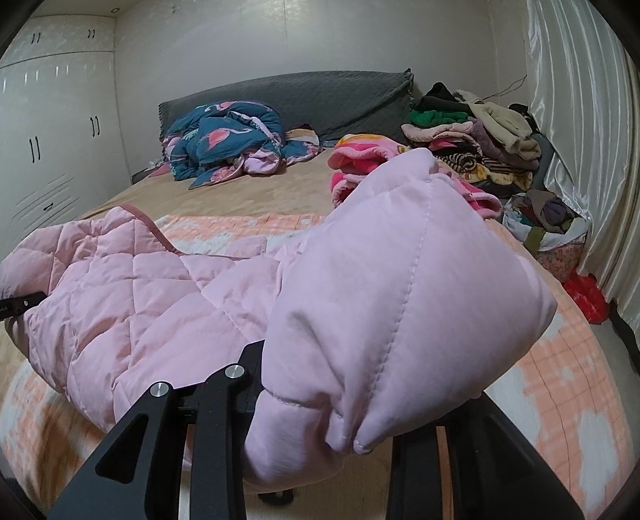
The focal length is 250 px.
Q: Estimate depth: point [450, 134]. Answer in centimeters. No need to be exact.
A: 120 cm
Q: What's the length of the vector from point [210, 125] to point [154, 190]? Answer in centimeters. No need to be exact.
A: 47 cm
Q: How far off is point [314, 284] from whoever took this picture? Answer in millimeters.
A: 66 mm
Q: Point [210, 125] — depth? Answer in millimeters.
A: 1045 mm
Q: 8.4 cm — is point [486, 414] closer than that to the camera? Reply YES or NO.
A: YES
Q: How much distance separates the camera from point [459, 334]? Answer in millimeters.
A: 48 mm
